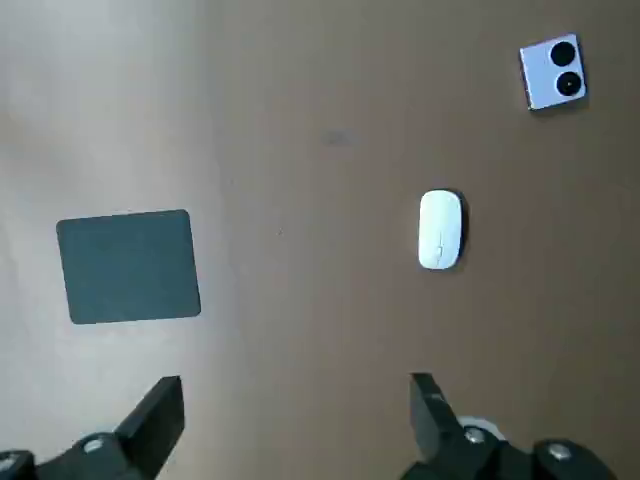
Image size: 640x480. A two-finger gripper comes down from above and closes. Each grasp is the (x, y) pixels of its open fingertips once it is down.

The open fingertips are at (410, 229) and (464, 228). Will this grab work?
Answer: Yes

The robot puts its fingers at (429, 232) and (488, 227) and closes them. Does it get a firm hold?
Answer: No

